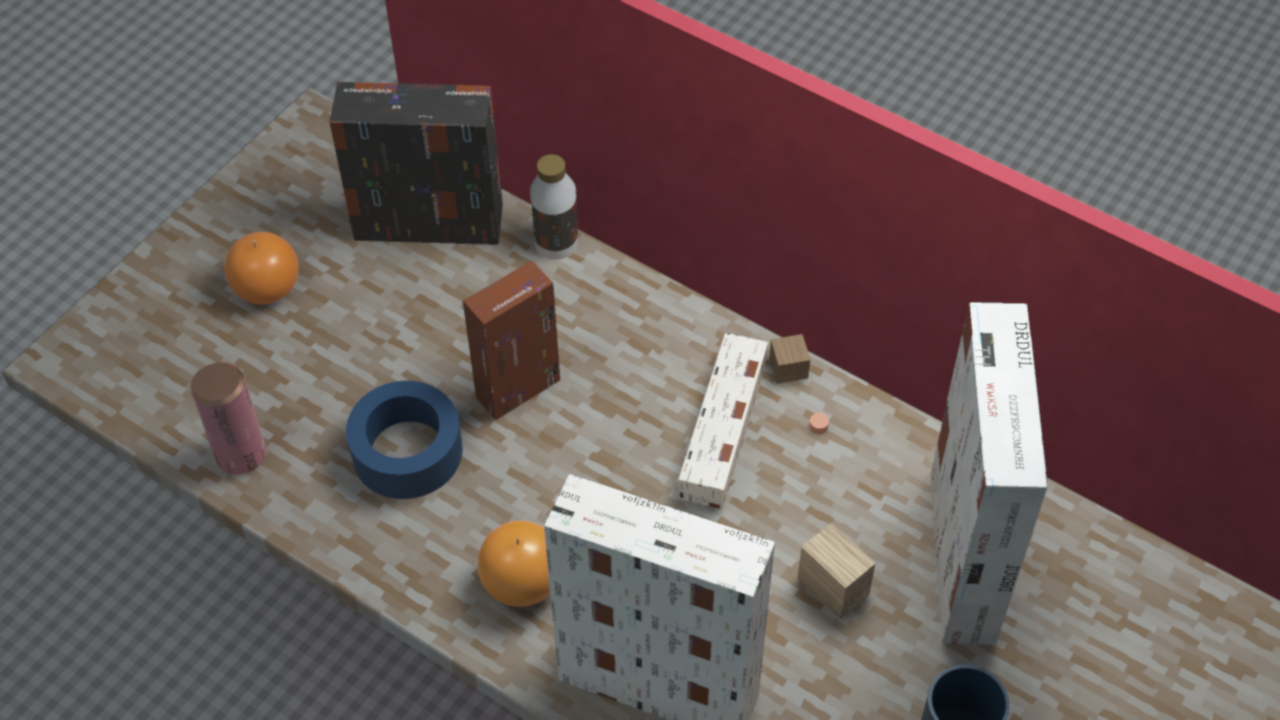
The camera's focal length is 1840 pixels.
From where the picture was taken, the spot at pixel [1146, 6] is about 3.3 m away.
Measured point to point, the box at [513, 339] and the cap at [819, 423] are 0.3 m apart.
The straight-line distance between the spot at pixel [1095, 149] and the cube at [789, 359] is 1.3 m.
In this photo, of the cube at [789, 359] and the spot at pixel [175, 195], the one closer to the camera is the cube at [789, 359].
From the lens, the spot at pixel [821, 428] is about 1.9 m away.
Along the camera's viewing axis, the cap at [819, 423] is 1.9 m out.
The photo places the box at [513, 339] at a depth of 1.9 m.
As the crow flies, the spot at pixel [175, 195] to the spot at pixel [1146, 6] is 1.7 m.
